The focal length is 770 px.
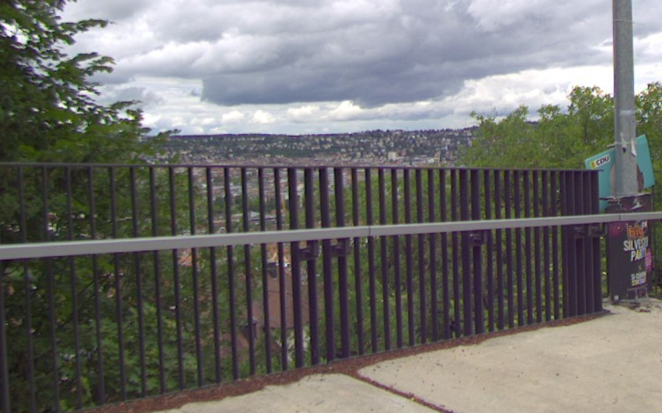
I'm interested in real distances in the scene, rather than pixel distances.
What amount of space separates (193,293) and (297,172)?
7.50m

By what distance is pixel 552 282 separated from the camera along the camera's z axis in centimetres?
657

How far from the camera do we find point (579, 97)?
114ft

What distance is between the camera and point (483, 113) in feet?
122

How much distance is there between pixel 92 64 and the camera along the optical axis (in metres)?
9.50

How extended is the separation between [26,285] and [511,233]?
5.98 m

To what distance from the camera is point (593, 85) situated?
3522 cm

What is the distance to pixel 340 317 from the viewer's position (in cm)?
3196

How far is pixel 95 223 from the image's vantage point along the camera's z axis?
1082 centimetres

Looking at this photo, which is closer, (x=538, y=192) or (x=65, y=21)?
(x=538, y=192)

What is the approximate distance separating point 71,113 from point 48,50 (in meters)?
1.28

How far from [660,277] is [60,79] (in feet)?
22.2

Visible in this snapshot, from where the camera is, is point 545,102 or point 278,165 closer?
point 278,165

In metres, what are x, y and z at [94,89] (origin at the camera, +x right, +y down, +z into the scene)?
(-2.86, -1.40, 9.85)

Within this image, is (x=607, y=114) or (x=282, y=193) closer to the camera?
(x=282, y=193)

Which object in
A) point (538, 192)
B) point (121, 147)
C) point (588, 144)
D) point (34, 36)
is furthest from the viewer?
point (588, 144)

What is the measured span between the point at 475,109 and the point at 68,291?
26.9 m

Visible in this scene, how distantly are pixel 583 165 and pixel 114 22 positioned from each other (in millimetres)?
5839

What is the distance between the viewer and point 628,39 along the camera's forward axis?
721 centimetres

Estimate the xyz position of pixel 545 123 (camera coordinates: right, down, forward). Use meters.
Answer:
(9.96, -3.69, 34.74)

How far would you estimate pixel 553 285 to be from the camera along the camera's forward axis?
654cm

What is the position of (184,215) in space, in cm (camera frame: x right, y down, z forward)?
(-216, 11, 1201)

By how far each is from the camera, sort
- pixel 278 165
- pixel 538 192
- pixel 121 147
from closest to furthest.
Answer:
pixel 278 165, pixel 538 192, pixel 121 147
